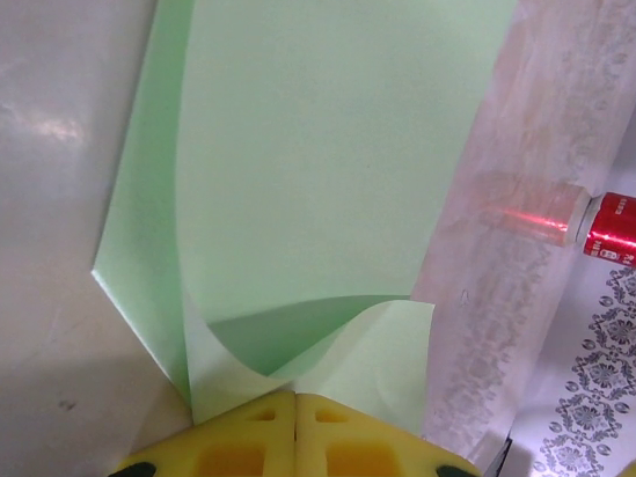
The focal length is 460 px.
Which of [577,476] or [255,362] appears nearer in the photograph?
[255,362]

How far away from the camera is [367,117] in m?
0.087

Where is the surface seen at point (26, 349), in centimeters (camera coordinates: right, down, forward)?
(-3.1, 1.2, 4.7)

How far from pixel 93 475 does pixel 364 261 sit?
0.066 meters

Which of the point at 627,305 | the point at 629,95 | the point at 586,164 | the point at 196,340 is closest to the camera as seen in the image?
the point at 196,340

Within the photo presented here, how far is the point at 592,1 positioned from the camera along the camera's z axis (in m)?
0.207

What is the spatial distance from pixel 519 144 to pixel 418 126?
0.316 feet

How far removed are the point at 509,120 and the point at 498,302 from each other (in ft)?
0.394

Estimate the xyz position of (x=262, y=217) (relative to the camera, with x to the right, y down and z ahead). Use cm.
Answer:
(-0.9, -0.3, 7.1)

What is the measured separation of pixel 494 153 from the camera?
6.27 inches

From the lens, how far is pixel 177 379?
6.6cm

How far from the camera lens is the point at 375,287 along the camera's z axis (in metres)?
0.112

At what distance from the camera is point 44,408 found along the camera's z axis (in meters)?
0.050

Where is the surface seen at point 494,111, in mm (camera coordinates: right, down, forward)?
(55, -39, 145)

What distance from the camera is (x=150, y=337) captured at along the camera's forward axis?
6.0 cm

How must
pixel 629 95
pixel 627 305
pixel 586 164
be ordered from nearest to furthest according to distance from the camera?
pixel 586 164 → pixel 629 95 → pixel 627 305

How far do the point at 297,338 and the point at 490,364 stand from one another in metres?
0.239

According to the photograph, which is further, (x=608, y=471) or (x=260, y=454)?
(x=608, y=471)

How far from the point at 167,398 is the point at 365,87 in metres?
0.062

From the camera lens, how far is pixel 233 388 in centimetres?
7.6

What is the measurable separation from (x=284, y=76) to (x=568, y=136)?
9.55 inches

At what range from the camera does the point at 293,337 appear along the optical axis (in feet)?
0.291

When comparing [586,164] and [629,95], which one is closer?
[586,164]
